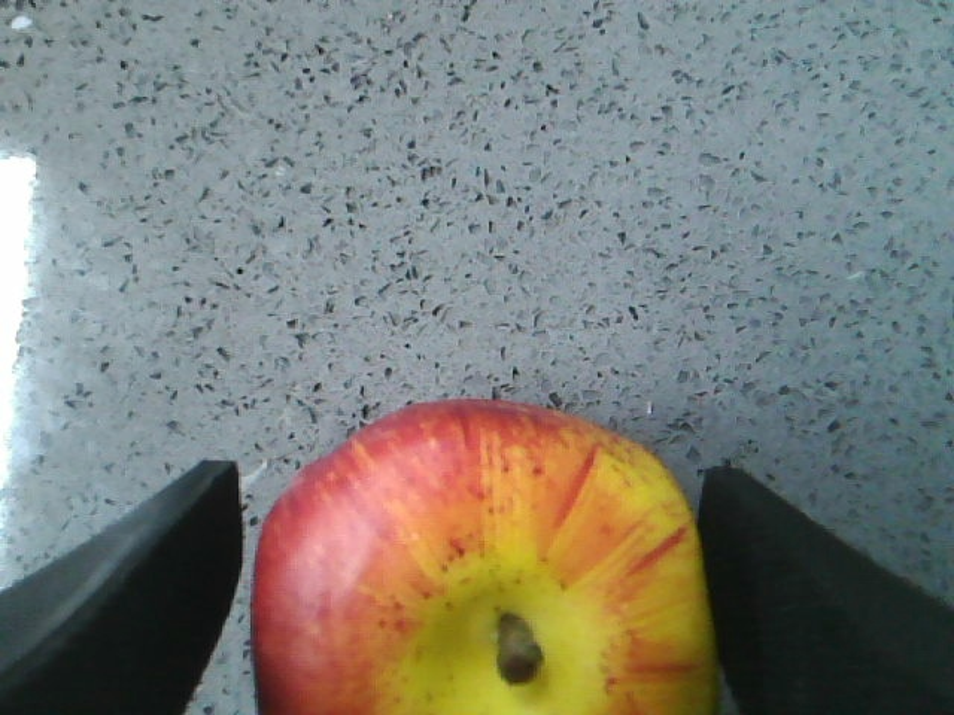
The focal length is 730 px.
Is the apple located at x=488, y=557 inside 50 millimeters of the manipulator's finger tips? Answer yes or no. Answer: Yes.
